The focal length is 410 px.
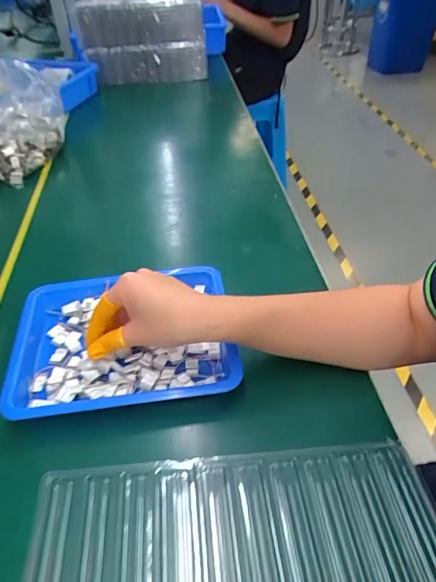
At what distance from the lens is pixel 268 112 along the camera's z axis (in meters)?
1.717

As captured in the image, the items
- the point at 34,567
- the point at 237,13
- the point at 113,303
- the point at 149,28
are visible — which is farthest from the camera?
the point at 237,13

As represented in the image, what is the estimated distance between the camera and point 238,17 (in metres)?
1.538

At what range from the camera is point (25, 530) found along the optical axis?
34.0 cm

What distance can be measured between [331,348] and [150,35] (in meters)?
0.937

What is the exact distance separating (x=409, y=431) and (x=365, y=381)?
3.124 feet

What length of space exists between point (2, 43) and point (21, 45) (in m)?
0.152

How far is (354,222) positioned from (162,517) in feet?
5.258

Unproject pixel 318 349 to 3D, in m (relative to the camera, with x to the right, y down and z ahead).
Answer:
(0.091, 0.053, 0.380)

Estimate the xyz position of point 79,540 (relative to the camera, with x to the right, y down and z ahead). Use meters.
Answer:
(-0.101, 0.183, 0.291)

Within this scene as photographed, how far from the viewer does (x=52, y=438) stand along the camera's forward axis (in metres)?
0.370

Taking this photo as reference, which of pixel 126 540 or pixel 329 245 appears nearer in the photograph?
pixel 126 540

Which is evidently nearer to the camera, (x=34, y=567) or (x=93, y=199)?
(x=34, y=567)

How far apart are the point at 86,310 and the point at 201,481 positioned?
0.228 m

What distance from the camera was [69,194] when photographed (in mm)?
738

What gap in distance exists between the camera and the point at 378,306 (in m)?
0.388

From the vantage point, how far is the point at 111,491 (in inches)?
12.36

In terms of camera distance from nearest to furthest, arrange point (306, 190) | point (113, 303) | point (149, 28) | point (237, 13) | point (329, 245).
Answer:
point (113, 303)
point (149, 28)
point (237, 13)
point (329, 245)
point (306, 190)

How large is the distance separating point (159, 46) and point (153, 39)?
0.023 metres

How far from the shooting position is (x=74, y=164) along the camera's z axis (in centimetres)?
78.6

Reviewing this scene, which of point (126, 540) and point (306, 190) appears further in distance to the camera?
point (306, 190)

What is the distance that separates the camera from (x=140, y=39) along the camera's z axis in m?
0.998

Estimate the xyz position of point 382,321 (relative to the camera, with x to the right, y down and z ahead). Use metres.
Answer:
(0.150, 0.028, 0.385)
